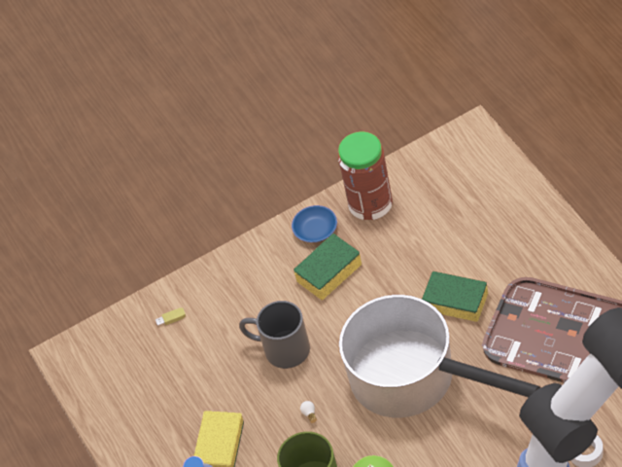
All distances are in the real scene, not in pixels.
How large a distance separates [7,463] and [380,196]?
1.09 metres

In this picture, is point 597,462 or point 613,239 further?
point 613,239

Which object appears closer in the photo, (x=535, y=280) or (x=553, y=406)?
(x=553, y=406)

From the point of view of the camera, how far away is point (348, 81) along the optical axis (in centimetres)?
438.3

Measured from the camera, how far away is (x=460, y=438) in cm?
303.8

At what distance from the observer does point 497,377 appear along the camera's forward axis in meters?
2.96

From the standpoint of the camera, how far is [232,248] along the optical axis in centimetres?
332.5

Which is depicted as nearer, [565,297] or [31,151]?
[565,297]

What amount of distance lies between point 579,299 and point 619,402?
0.20 m

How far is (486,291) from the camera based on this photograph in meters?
3.18

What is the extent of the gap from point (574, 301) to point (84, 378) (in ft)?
2.64

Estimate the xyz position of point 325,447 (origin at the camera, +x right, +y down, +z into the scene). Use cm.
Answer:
(2.1, 32.4, 299.3)

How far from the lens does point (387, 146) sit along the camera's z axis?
13.956ft

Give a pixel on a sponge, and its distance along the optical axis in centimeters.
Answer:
[328, 267], 322.9 centimeters

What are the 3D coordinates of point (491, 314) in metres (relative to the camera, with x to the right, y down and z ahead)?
(0.290, 0.131, 3.168)

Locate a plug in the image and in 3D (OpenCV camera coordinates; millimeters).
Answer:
[171,317], at (-230, 138, 3244)

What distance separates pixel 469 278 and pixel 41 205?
55.38 inches

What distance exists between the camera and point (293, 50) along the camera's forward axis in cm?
446.4

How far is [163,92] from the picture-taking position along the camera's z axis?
444.3cm
